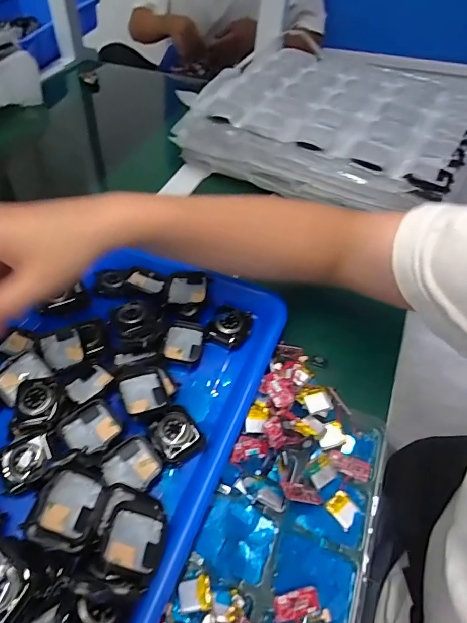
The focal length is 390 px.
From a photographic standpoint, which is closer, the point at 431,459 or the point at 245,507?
the point at 245,507

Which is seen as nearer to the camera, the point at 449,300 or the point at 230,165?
the point at 449,300

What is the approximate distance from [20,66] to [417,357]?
814 mm

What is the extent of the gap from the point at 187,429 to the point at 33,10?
3.643ft

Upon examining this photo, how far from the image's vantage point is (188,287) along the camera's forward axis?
0.39 m

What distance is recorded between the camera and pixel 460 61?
2.941ft

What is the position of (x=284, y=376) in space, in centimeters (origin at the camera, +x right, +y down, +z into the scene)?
(4.0, 5.6, 34.2)

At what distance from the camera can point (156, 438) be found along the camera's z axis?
0.950ft

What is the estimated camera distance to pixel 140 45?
1.02m

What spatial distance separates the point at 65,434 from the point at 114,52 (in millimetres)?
901

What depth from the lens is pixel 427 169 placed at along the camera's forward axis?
0.46 metres

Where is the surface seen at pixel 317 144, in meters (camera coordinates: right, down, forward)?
(0.089, -0.186, 0.472)

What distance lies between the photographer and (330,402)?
0.33 meters

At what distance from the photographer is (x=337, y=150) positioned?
0.47 metres

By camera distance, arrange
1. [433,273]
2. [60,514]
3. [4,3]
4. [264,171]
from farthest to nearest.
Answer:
1. [4,3]
2. [264,171]
3. [433,273]
4. [60,514]

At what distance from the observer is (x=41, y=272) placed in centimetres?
25.3

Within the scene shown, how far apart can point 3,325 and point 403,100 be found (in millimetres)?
524

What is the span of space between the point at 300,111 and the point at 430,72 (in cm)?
59.4

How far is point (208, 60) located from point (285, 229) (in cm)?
82.0

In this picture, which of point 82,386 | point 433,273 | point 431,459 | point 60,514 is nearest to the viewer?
point 60,514

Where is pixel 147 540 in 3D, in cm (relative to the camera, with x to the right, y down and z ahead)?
(-5.6, 14.5, 23.7)

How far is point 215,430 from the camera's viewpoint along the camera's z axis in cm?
30.8
